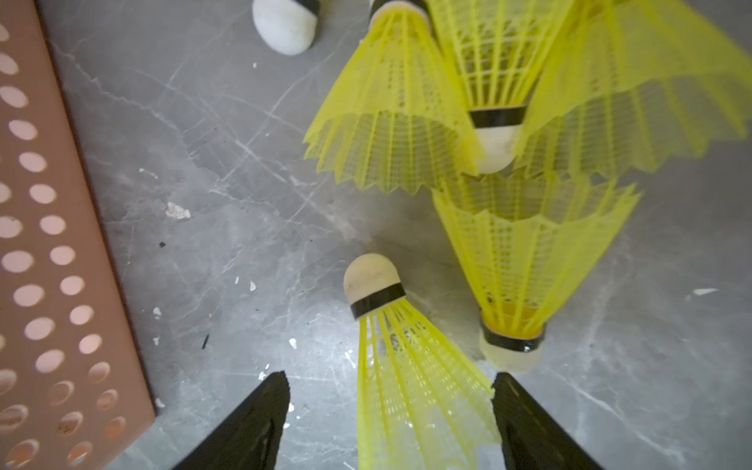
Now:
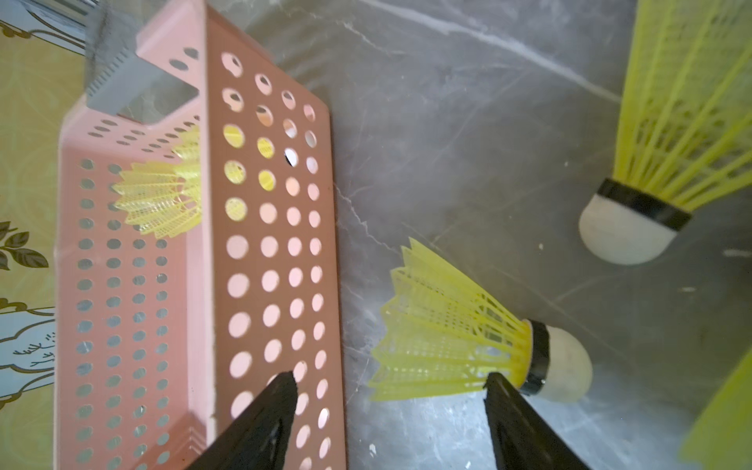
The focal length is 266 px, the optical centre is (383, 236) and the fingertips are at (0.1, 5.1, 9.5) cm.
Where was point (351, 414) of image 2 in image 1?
[129, 288]
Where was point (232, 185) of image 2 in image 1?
out of view
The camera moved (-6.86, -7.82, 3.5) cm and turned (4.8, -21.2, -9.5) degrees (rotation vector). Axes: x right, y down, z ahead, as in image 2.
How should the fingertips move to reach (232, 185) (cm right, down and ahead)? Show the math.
In image 1: out of view, so can't triangulate
Estimated depth ≈ 10.7 cm
Right of the camera ≈ -6.1 cm
Down from the camera ≈ -1.9 cm
Offset = (right, down, depth) − fingertips = (-6.1, -1.9, 10.7) − (0.1, 5.1, 9.5) = (-6.2, -7.0, 1.2) cm
If I closed now, would that point be between the fingertips? no
